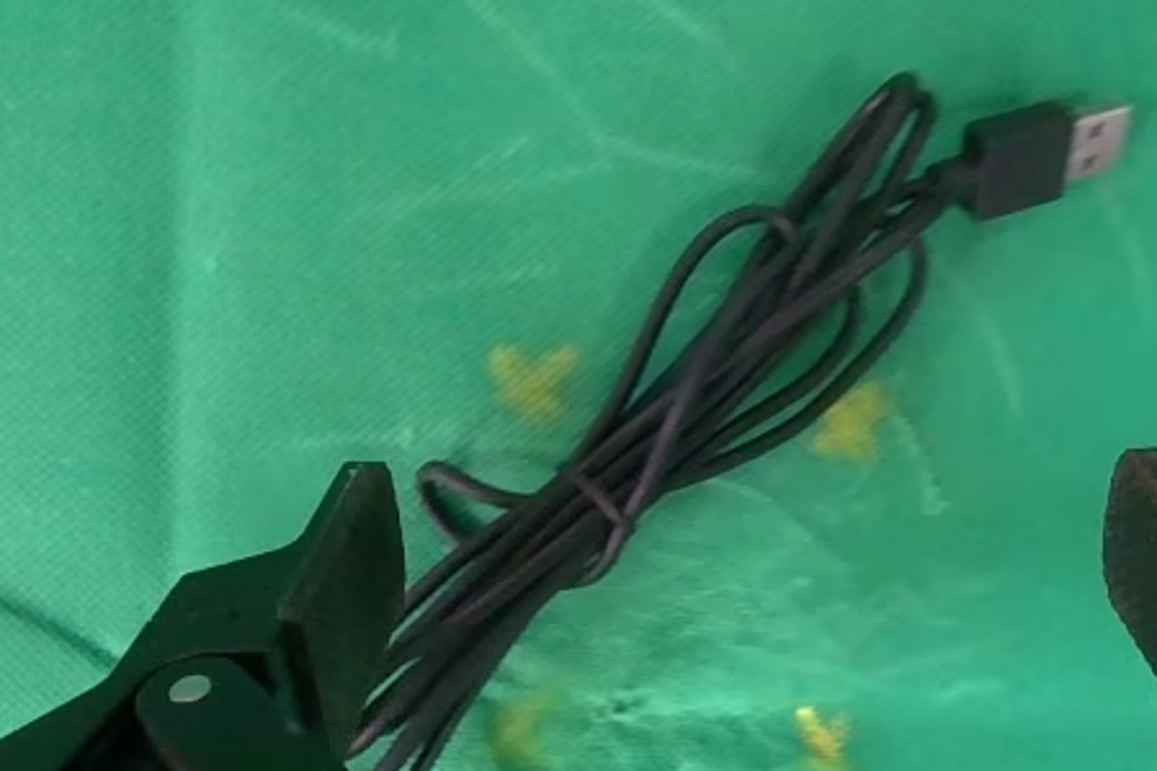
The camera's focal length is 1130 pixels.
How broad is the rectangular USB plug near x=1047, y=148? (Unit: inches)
0.6 in.
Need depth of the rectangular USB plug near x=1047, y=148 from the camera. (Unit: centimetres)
18.3 cm.
